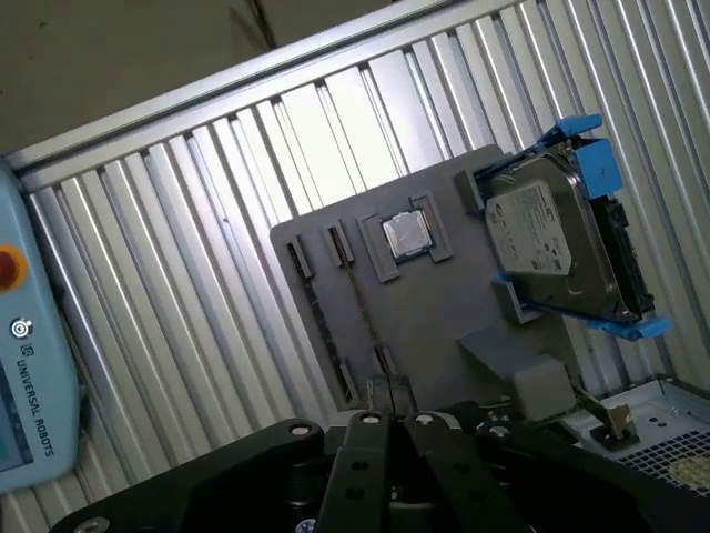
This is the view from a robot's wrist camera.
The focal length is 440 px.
For a two-finger grasp, how wide is the square silver processor located at (407, 233), in inches? Leave out the unit.
Answer:
1.3
